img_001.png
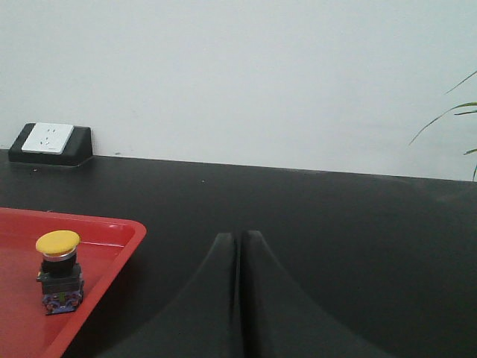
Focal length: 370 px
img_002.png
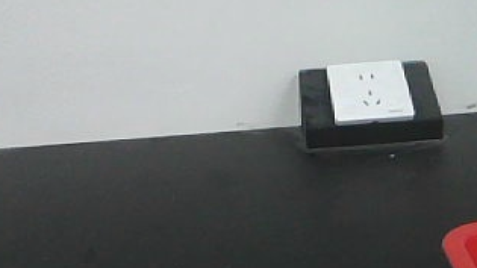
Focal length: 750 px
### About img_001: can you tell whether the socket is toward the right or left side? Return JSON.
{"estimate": "left"}

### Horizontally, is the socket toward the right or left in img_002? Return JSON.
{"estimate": "right"}

